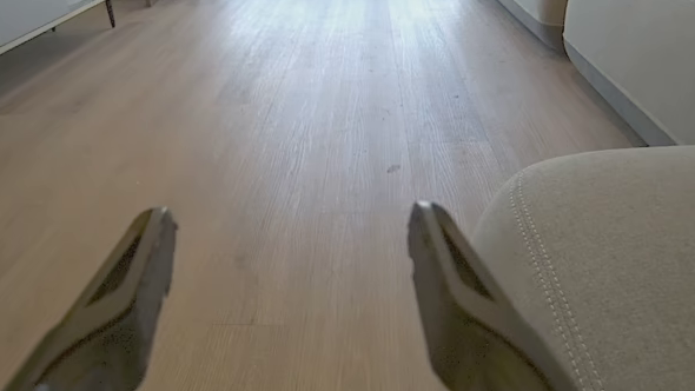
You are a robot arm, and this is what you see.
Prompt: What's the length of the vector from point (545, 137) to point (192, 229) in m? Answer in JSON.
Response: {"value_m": 0.77}

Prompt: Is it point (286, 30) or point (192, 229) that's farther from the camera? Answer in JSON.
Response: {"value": "point (286, 30)"}

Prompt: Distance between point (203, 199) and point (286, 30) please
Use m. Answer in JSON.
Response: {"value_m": 1.23}

